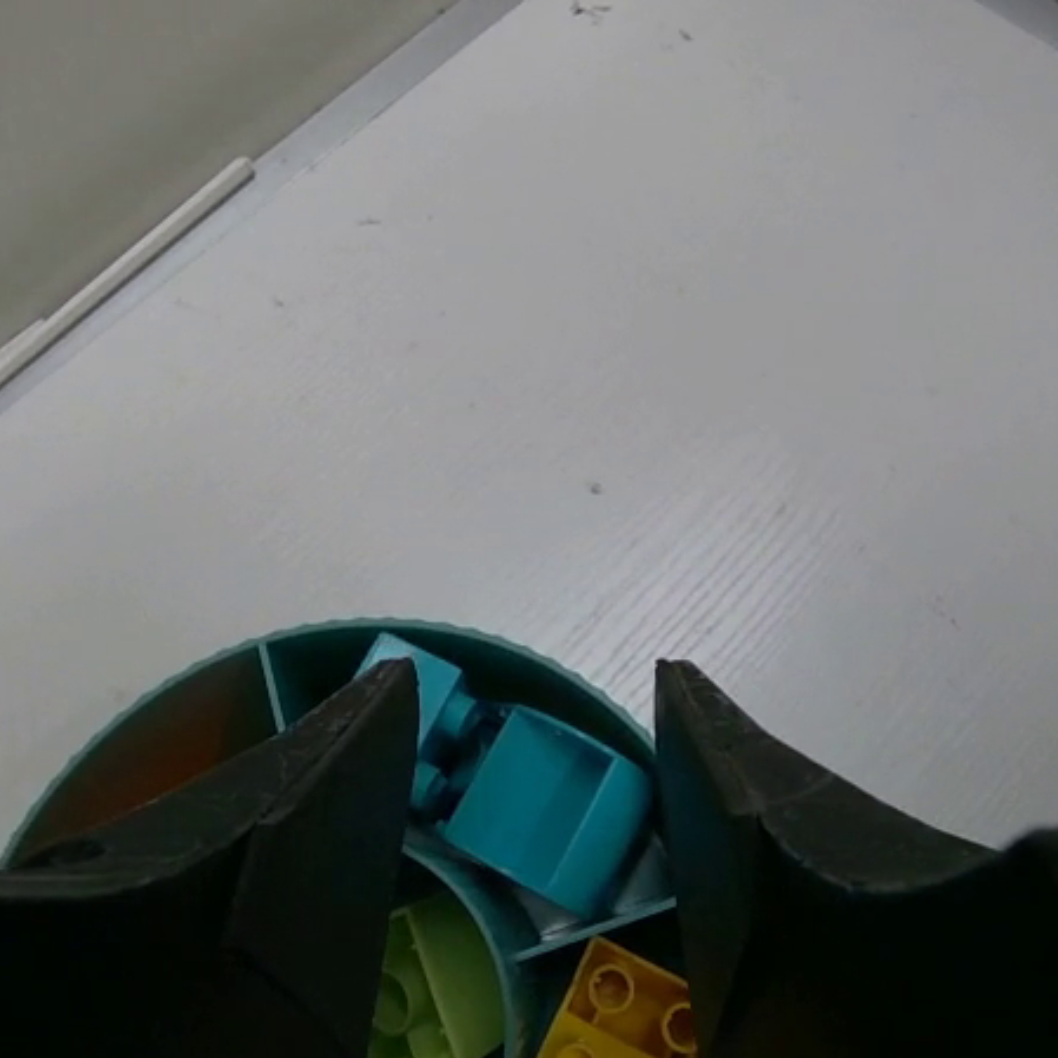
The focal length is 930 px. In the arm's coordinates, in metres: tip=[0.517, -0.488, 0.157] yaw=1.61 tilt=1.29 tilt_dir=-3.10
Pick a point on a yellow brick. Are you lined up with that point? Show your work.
Yellow brick: pixel (618, 1047)
Going straight down, the gripper lands at: (541, 737)
Gap right in the picture ~ 0.015 m
Gap up in the picture ~ -0.058 m
Picture right, in the arm's axes = (cos(yaw), sin(yaw)) = (cos(1.61), sin(1.61)) = (-0.039, 0.999)
Picture up, in the arm's axes = (-sin(yaw), cos(yaw)) = (-0.999, -0.039)
Move = gap right * picture right + gap up * picture up = 0.015 * (-0.039, 0.999) + (-0.058) * (-0.999, -0.039) = (0.057, 0.017) m
Goal = tip + move = (0.517, -0.488) + (0.057, 0.017) = (0.574, -0.471) m
Length of the move = sqrt(0.057**2 + 0.017**2) = 0.059 m
Lined up (within 0.02 m)? 0.059 >= 0.02, so no
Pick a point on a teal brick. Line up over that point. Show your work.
Teal brick: pixel (547, 809)
Going straight down, the gripper lands at: (541, 737)
Gap right in the picture ~ 0.001 m
Gap up in the picture ~ -0.014 m
Picture right, in the arm's axes = (cos(yaw), sin(yaw)) = (cos(1.61), sin(1.61)) = (-0.039, 0.999)
Picture up, in the arm's axes = (-sin(yaw), cos(yaw)) = (-0.999, -0.039)
Move = gap right * picture right + gap up * picture up = 0.001 * (-0.039, 0.999) + (-0.014) * (-0.999, -0.039) = (0.014, 0.002) m
Goal = tip + move = (0.517, -0.488) + (0.014, 0.002) = (0.531, -0.486) m
Length of the move = sqrt(0.014**2 + 0.002**2) = 0.014 m
Lined up to begin with (within 0.02 m)? 0.014 < 0.02, so yes
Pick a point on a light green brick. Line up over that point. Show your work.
Light green brick: pixel (422, 1002)
Going straight down, the gripper lands at: (541, 737)
Gap right in the picture ~ -0.024 m
Gap up in the picture ~ -0.049 m
Picture right, in the arm's axes = (cos(yaw), sin(yaw)) = (cos(1.61), sin(1.61)) = (-0.039, 0.999)
Picture up, in the arm's axes = (-sin(yaw), cos(yaw)) = (-0.999, -0.039)
Move = gap right * picture right + gap up * picture up = -0.024 * (-0.039, 0.999) + (-0.049) * (-0.999, -0.039) = (0.050, -0.022) m
Goal = tip + move = (0.517, -0.488) + (0.050, -0.022) = (0.567, -0.510) m
Length of the move = sqrt(0.050**2 + (-0.022)**2) = 0.055 m
Lined up to begin with (within 0.02 m)? 0.055 >= 0.02, so no
